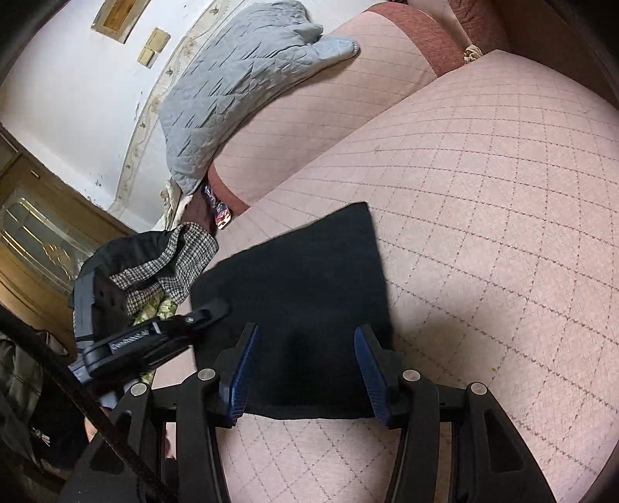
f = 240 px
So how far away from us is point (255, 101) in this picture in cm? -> 46.1 centimeters
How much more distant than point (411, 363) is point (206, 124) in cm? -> 35.6 centimeters
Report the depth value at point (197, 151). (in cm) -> 58.6 centimeters
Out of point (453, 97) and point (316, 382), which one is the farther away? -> Point (453, 97)
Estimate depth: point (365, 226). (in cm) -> 25.4 centimeters
